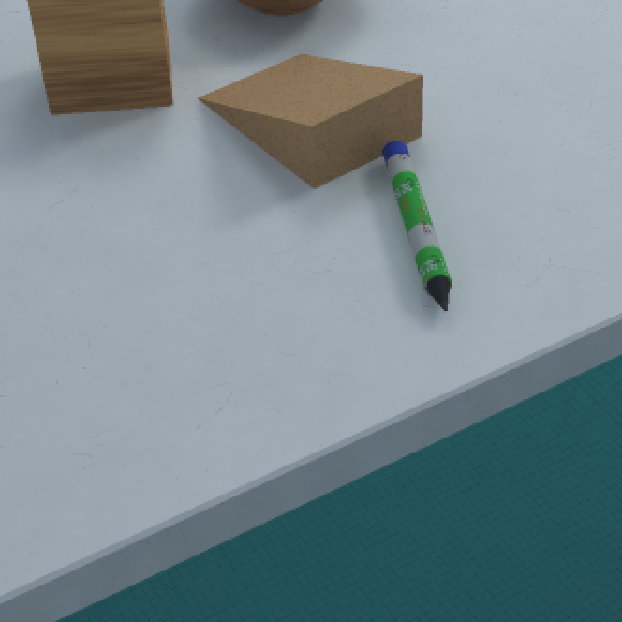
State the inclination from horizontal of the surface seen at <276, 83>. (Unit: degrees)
20 deg.
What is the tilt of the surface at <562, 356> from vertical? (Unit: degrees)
1 deg.
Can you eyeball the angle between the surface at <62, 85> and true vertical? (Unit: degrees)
0 deg.
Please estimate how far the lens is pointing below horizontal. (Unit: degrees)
43 deg.
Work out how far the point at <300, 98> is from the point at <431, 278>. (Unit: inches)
5.9 in.
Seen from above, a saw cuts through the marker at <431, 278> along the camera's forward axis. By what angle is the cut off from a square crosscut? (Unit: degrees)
82 deg.
